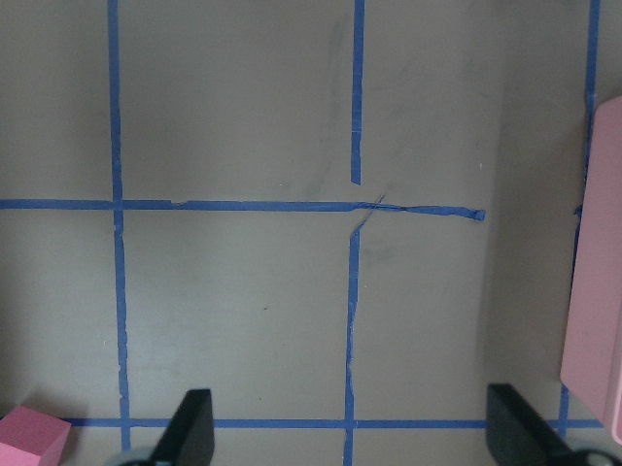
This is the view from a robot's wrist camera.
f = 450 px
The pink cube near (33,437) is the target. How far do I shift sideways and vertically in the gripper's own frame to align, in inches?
11.5 inches to the left and 6.8 inches down
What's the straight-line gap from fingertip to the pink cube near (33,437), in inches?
17.0 inches
